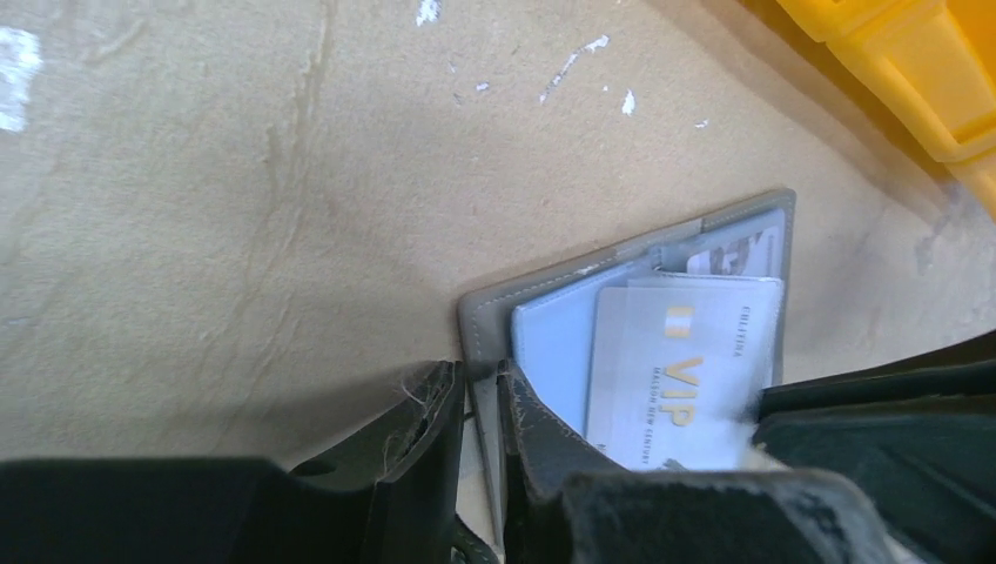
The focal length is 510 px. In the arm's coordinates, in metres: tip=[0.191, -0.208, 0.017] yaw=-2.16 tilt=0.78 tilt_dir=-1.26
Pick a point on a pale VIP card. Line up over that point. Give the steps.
Pale VIP card: at (682, 331)
Going straight down, the gripper lands at: (468, 364)
Offset right in the picture ≈ 0.075 m
Offset up in the picture ≈ 0.002 m
Picture right, in the arm's axes = (cos(yaw), sin(yaw)) = (cos(-2.16), sin(-2.16)) = (-0.556, -0.831)
Picture up, in the arm's axes = (-sin(yaw), cos(yaw)) = (0.831, -0.556)
Move = offset right × picture right + offset up × picture up = 0.075 × (-0.556, -0.831) + 0.002 × (0.831, -0.556) = (-0.040, -0.063) m
New position = tip + move = (0.191, -0.208) + (-0.040, -0.063) = (0.151, -0.271) m
Distance to move = √((-0.040)² + (-0.063)²) = 0.075 m
Lined up already (within 0.02 m)? 0.075 ≥ 0.02, so no
